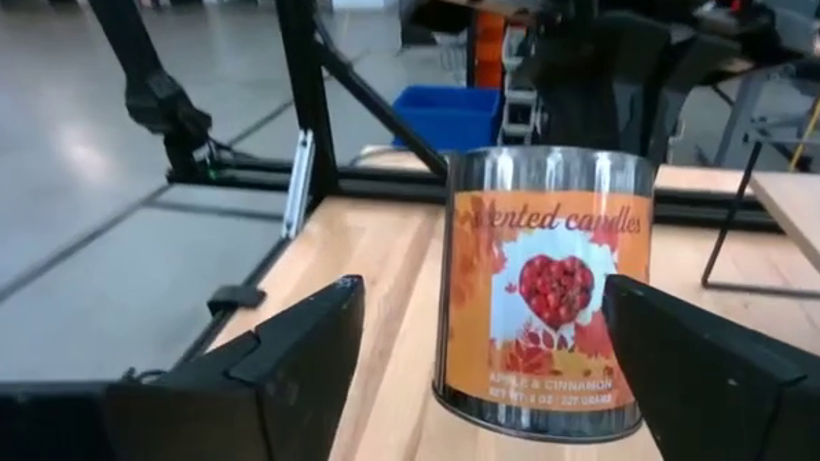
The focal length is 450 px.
[request] Once the photo is flipped left to right, which side of the frame holds the round can @ (x=551, y=204), right or left?
A) right
B) left
[reply] B
[request] In photo terms, if a rope tied to the round can @ (x=551, y=204) is pulled rightwards, does the round can @ (x=551, y=204) move away from the centre or toward the centre?
A) away from the centre
B) toward the centre
[reply] A
